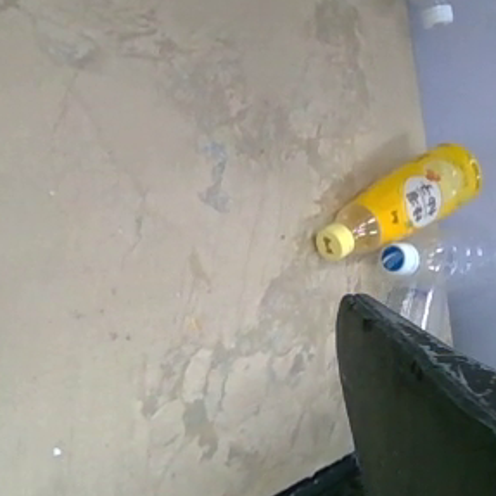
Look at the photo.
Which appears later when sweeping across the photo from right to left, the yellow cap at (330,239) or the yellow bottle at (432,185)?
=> the yellow cap
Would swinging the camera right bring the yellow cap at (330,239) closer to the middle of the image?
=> yes
